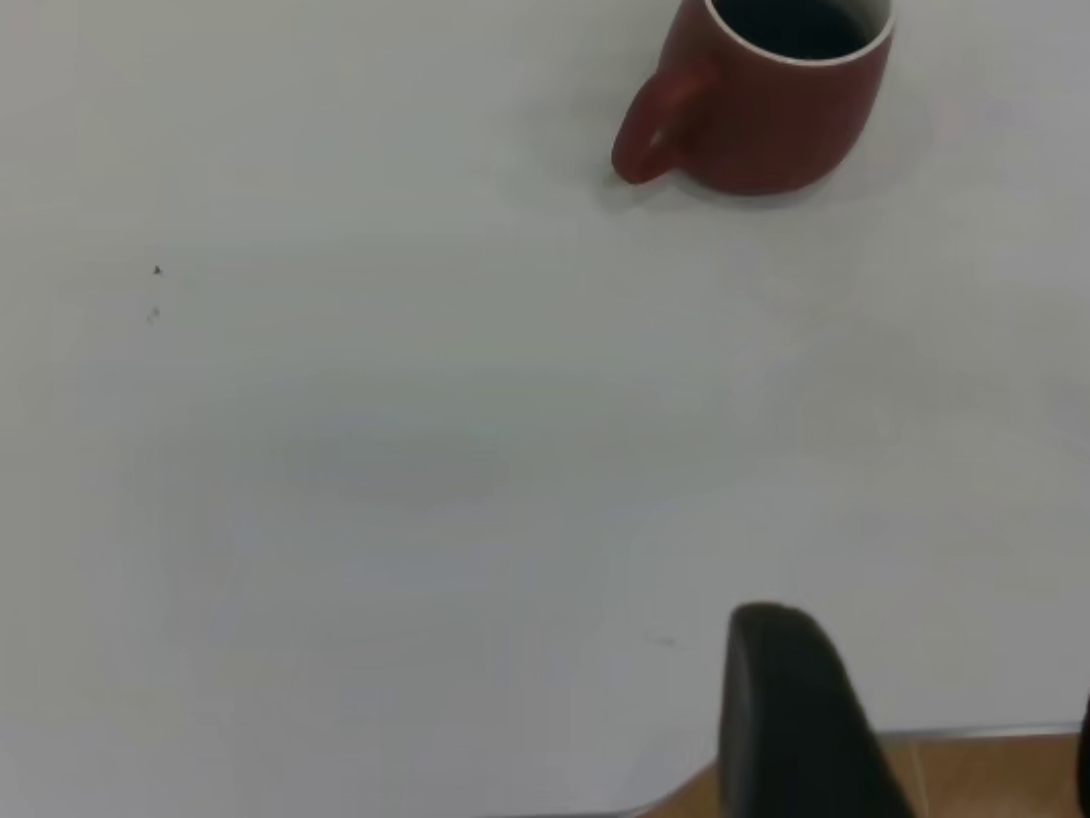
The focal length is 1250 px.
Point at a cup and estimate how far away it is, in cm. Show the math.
Pixel: (776, 97)
Endpoints: (671, 27), (865, 122)
Apparent size = √((865 - 671)² + (122 - 27)²) = 216 px
Physical size ≈ 9.3 cm
Distance from the camera = focal length · physical size / apparent size = 1250 · 9.3 / 216 = 53.8 cm
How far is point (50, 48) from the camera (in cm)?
58.5
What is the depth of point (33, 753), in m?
0.450
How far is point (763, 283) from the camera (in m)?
0.545
